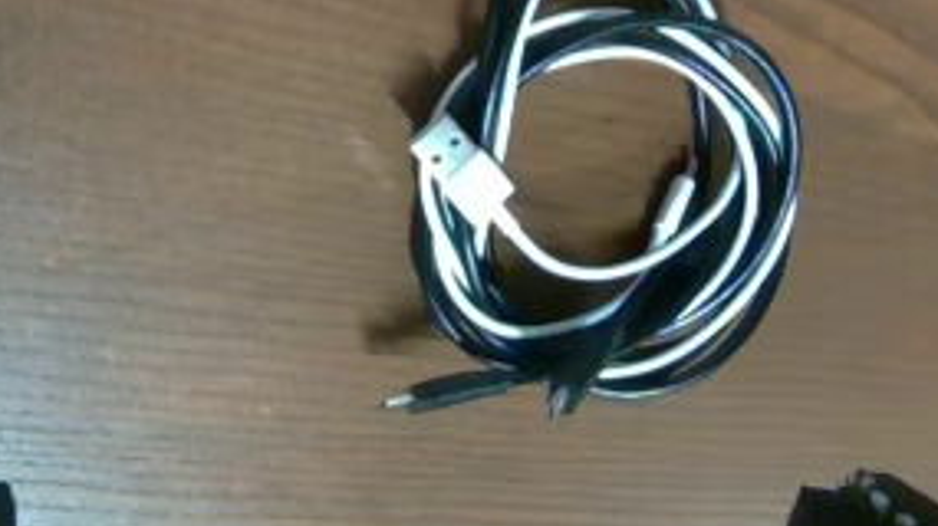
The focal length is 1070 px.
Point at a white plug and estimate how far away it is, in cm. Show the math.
Pixel: (462, 169)
Endpoints: (421, 131), (498, 208)
Span in pixels = sqrt((498 - 421)^2 + (208 - 131)^2) = 109 px
Real span: about 2.6 cm
Distance from the camera = focal length * real span / span in pixels = 1070 * 2.6 / 109 = 25.5 cm
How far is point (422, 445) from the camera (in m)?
0.286
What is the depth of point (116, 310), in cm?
24.2
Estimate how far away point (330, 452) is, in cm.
27.4
